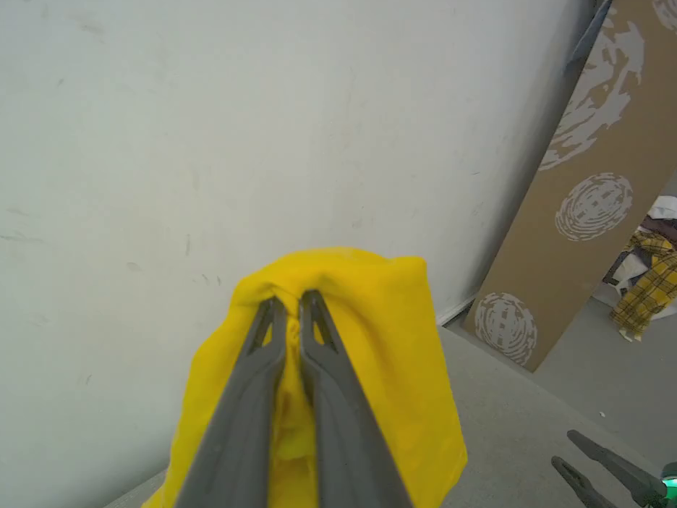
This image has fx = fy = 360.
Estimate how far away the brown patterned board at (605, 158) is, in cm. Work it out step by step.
Physical span ~ 22.5 cm
Edge pixels: (557, 128), (659, 192)
Span in the image = sqrt((659 - 557)**2 + (192 - 128)**2) = 120 px
Depth = focal length * physical span / span in the image = 360 * 22.5 / 120 = 67.5 cm
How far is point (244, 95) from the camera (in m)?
0.338
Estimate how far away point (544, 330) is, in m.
0.919
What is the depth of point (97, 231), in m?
0.320
